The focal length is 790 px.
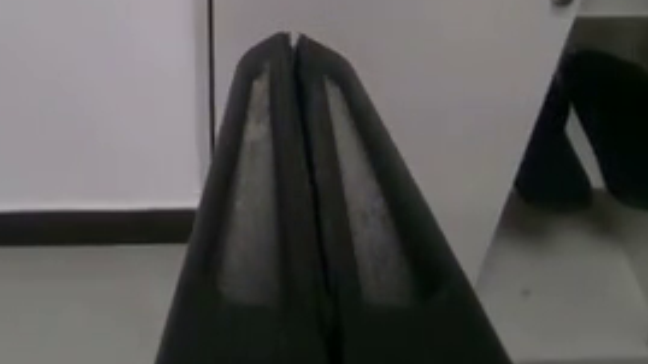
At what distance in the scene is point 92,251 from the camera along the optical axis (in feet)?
3.648

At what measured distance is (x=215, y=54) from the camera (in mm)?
500

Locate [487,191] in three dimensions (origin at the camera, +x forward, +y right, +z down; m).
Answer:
(0.665, 0.130, 0.006)

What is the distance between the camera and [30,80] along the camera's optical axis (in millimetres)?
887

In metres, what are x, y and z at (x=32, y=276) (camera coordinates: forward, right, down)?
(1.078, -0.408, 0.132)

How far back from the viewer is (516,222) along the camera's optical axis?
1026 millimetres

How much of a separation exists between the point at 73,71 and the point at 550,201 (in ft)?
1.747

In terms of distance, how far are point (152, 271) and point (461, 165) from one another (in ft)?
1.974

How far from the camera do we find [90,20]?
82.9 cm

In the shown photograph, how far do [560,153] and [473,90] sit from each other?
0.904 feet

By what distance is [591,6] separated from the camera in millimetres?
615

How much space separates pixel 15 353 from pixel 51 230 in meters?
0.172

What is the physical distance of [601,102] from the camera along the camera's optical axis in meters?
0.862

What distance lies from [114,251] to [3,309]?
168mm

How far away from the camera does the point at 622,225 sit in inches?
40.12

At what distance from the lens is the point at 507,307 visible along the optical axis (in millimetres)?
959

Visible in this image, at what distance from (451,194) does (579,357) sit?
37.7cm

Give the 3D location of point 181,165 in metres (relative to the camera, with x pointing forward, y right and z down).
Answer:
(1.029, -0.190, -0.022)
